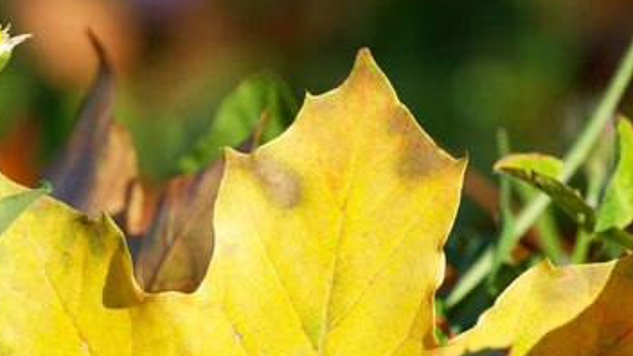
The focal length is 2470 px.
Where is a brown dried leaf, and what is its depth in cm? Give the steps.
Location: (96, 151)
Endpoints: (90, 214), (101, 44)
Size in pixels = √((101 − 90)² + (214 − 44)²) = 170 px
Real size ≈ 3.7 cm
Distance = focal length × real size / size in pixels = 2470 × 3.7 / 170 = 53.8 cm
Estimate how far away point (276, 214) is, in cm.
42.3
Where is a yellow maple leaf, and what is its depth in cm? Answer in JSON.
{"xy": [247, 315], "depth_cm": 42.0}
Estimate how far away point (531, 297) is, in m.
0.409
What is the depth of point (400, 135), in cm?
42.0
